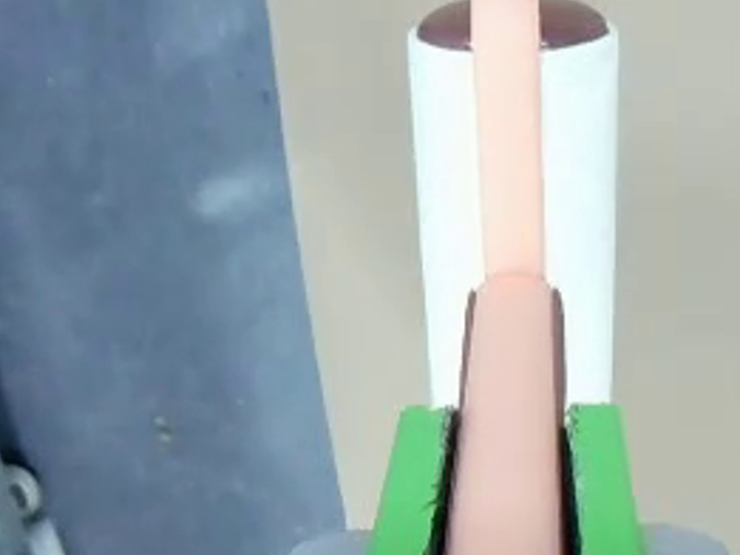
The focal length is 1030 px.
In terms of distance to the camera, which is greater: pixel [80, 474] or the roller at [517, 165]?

That would be pixel [80, 474].

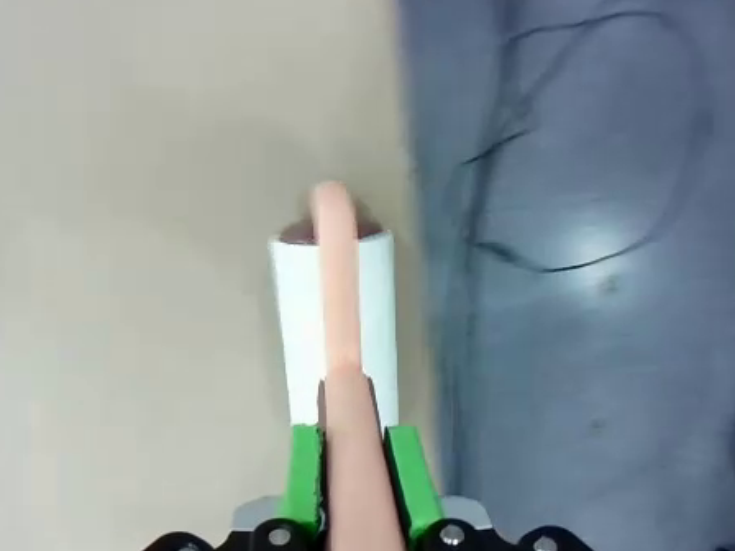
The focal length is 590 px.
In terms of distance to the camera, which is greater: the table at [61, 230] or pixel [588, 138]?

That would be pixel [588, 138].

